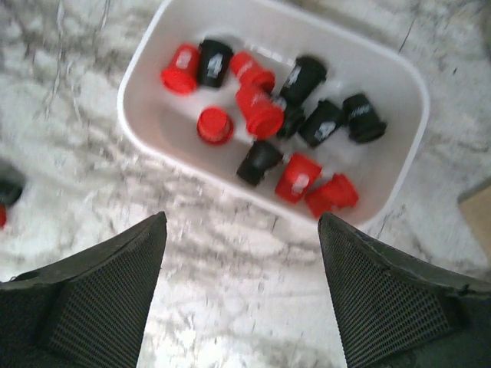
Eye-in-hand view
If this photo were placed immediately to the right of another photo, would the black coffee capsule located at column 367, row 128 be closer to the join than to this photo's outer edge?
No
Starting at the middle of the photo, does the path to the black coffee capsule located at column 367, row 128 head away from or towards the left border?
Away from
